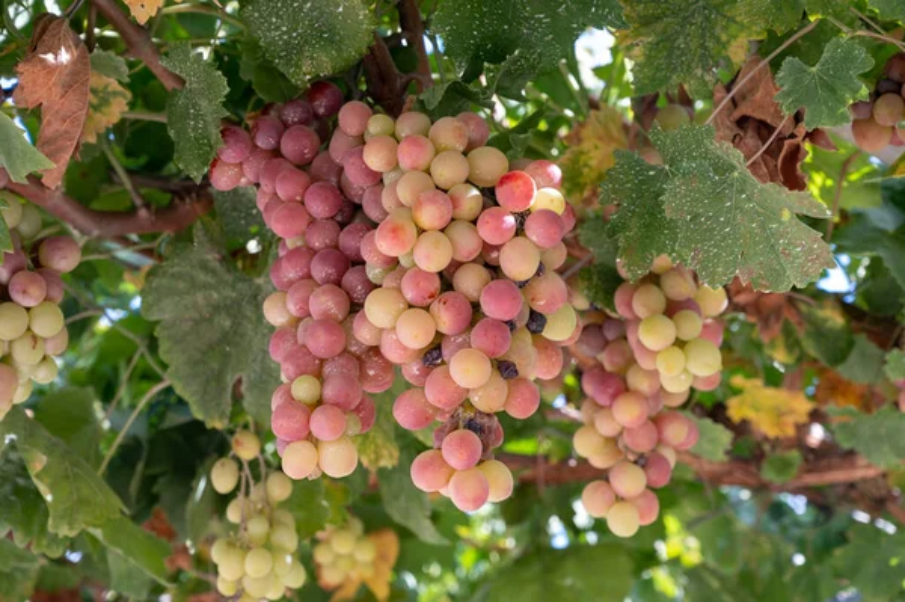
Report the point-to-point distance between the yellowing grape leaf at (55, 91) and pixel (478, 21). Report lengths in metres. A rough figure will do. Somewhere around 0.21 m.
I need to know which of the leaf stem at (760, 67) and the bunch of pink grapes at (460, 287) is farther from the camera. My answer is the leaf stem.
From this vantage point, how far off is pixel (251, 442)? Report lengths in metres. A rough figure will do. 0.90 m, roughly.
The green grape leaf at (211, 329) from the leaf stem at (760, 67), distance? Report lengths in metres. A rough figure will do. About 0.35 m.
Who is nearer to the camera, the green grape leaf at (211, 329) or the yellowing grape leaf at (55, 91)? That's the yellowing grape leaf.
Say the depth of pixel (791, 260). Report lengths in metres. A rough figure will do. Estimated at 0.69 m.
